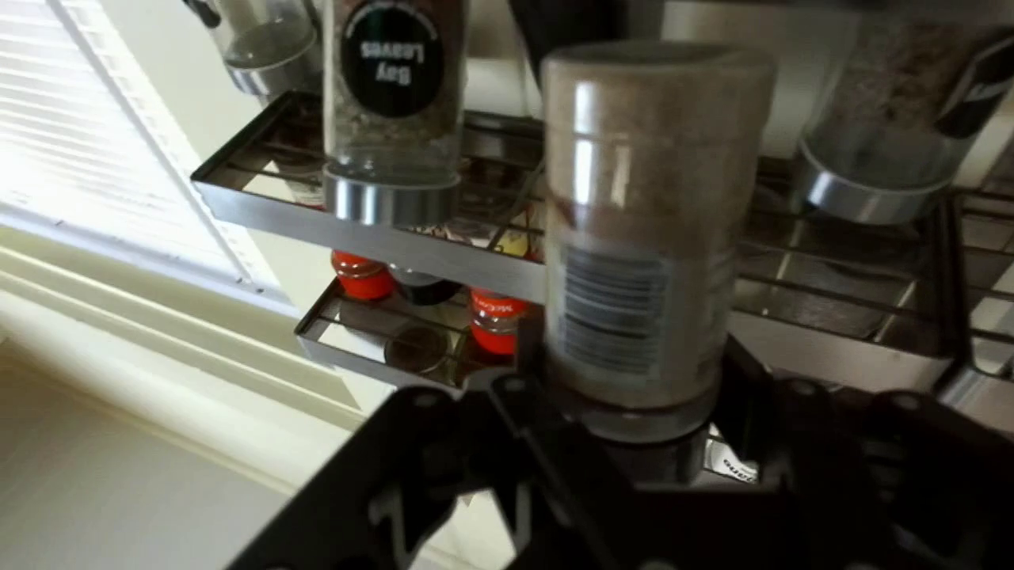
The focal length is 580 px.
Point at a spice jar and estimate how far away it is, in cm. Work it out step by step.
Pixel: (392, 40)
Endpoints: (325, 112), (461, 112)
Apparent span = 461 - 325 = 136 px
Real span: about 4.0 cm
Depth = focal length * real span / apparent span = 580 * 4.0 / 136 = 17.1 cm
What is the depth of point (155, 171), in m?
0.632
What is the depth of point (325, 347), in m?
0.362
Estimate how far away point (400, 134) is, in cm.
17.1
